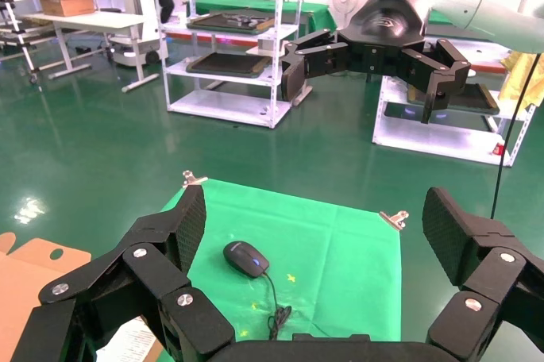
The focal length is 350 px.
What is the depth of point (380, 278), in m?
0.734
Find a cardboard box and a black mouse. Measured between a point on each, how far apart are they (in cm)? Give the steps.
Cardboard box: pixel (3, 276), depth: about 66.4 cm
Black mouse: pixel (244, 258), depth: about 72.2 cm
Difference in the image plane: about 46.0 cm
Depth difference = 72.2 - 66.4 = 5.8 cm
Straight-line distance = sqrt(difference in the image plane^2 + depth difference^2) = sqrt(46.0^2 + 5.8^2) = 46.4 cm
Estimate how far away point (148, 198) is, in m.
1.834
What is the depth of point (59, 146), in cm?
221.9
